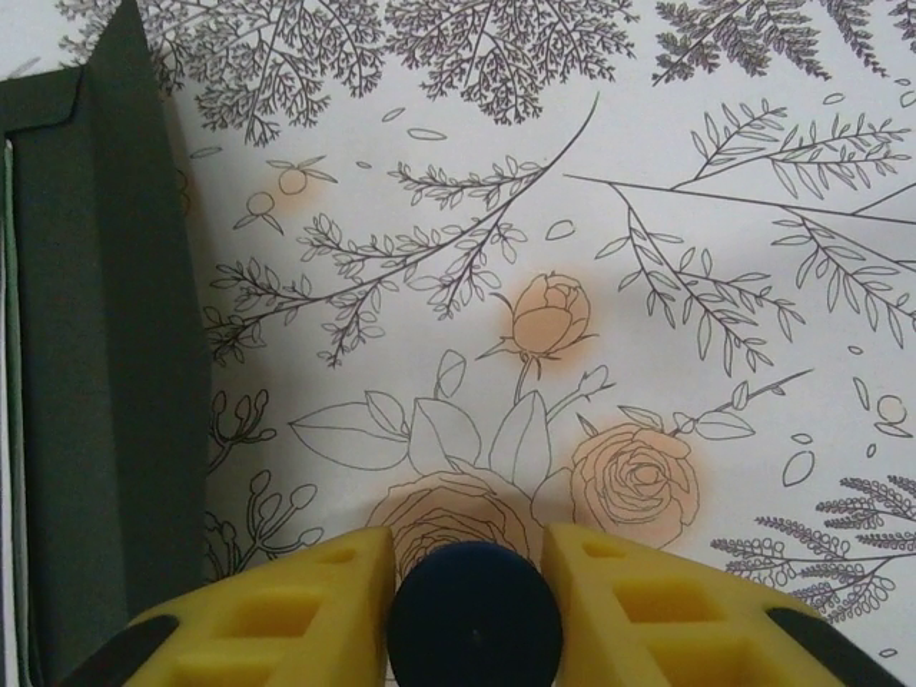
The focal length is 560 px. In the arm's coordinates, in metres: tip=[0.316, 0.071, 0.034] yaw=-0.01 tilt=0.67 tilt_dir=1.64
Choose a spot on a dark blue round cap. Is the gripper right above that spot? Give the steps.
Dark blue round cap: pixel (475, 614)
Spot straight below the gripper: (469, 556)
Error right in the image ~ 0.001 m
Error up in the image ~ -0.006 m
Image right, in the arm's axes = (cos(yaw), sin(yaw)) = (cos(-0.01), sin(-0.01)) = (1.000, -0.010)
Image up, in the arm's axes = (-sin(yaw), cos(yaw)) = (0.010, 1.000)
Move = error right * image right + error up * image up = 0.001 * (1.000, -0.010) + (-0.006) * (0.010, 1.000) = (0.001, -0.006) m
Target = tip + move = (0.316, 0.071) + (0.001, -0.006) = (0.317, 0.065) m
Length of the move = sqrt(0.001**2 + (-0.006)**2) = 0.006 m
Lined up (within 0.02 m)? 0.006 < 0.02, so yes
